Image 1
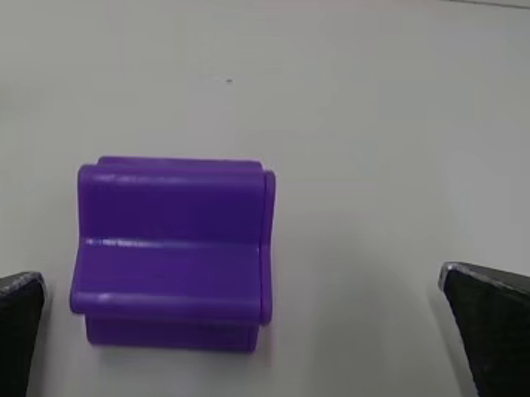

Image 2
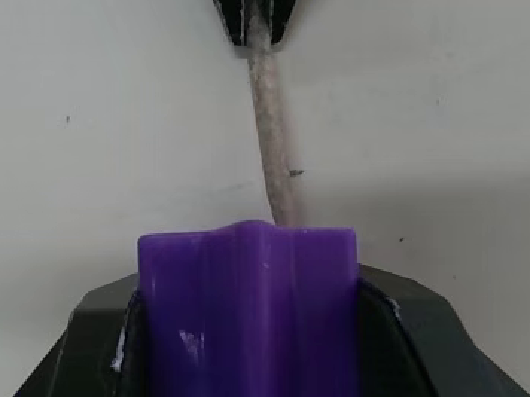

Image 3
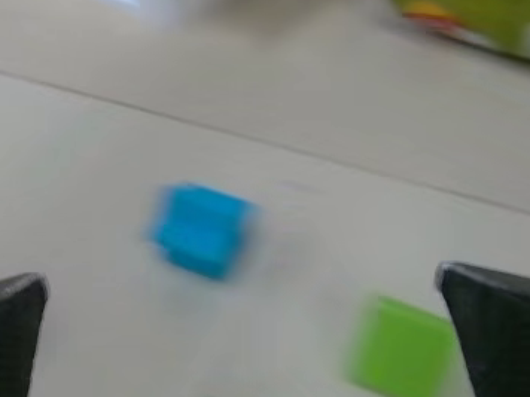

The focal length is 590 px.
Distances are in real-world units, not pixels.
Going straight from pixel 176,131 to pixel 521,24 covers 0.185 m.
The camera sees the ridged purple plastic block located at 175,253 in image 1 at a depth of 0.096 m.
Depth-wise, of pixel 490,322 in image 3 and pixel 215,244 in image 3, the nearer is pixel 490,322 in image 3.
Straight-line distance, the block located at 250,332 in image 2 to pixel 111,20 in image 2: 0.072 m.
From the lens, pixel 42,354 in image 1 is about 0.095 m away.
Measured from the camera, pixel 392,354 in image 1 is 0.104 m away.
